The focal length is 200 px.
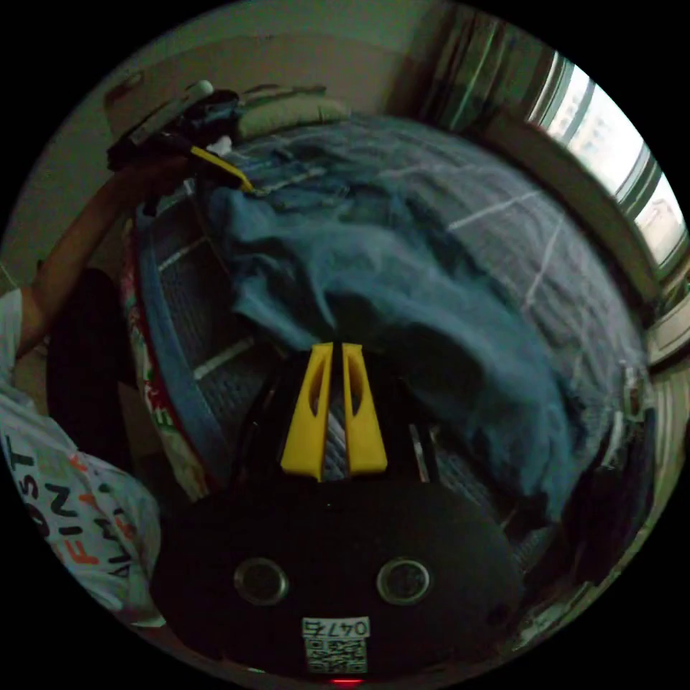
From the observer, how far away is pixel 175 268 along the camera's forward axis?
276mm

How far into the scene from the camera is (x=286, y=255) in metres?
0.279

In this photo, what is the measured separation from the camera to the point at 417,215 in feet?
1.259

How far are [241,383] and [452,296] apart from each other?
0.350 meters

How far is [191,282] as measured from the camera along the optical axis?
0.269 meters

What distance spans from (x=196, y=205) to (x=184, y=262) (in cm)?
19.5

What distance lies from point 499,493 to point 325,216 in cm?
55.1

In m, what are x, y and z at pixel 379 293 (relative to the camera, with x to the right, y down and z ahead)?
(0.048, -0.071, 0.273)

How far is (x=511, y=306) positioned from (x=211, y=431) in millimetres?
538

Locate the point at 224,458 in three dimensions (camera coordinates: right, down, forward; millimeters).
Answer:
(-146, 135, 195)

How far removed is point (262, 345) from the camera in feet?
0.809

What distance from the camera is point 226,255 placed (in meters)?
0.281

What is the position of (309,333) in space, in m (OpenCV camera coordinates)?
(-0.045, -0.015, 0.253)

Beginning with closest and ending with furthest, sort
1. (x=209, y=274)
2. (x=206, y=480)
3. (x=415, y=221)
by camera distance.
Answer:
(x=206, y=480) → (x=209, y=274) → (x=415, y=221)

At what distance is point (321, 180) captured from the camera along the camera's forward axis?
1.213ft

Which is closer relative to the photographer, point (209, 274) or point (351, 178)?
point (209, 274)

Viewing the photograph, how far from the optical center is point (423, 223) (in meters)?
0.376

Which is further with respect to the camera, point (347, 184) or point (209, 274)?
point (347, 184)

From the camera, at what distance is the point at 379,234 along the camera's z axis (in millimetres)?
335

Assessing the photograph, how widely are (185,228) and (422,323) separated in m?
0.499

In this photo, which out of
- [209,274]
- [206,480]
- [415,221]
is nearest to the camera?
[206,480]

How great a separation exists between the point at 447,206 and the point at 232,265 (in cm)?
52.8
